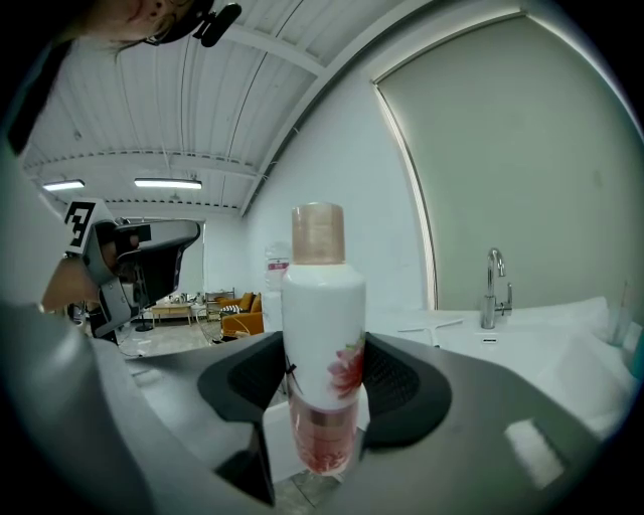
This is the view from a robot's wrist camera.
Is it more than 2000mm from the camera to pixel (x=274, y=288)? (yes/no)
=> no
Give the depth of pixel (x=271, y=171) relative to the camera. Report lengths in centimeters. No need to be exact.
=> Depth: 225cm.
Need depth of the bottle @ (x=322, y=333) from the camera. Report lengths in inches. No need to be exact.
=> That's 3in.
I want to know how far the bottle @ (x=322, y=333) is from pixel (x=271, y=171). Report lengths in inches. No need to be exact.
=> Around 109in.
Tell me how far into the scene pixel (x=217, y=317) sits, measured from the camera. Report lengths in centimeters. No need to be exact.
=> 286cm from the camera.
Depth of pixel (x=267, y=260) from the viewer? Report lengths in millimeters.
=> Roughly 1374mm.
